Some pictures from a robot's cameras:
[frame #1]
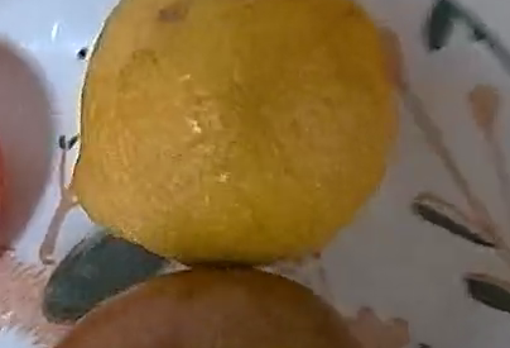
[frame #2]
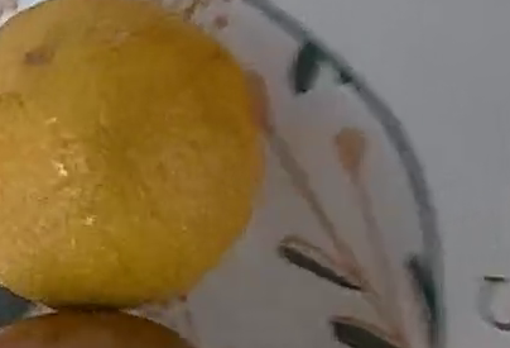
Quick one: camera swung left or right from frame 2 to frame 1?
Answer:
Left
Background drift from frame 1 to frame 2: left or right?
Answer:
Left
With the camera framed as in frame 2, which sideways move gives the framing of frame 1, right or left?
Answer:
Left
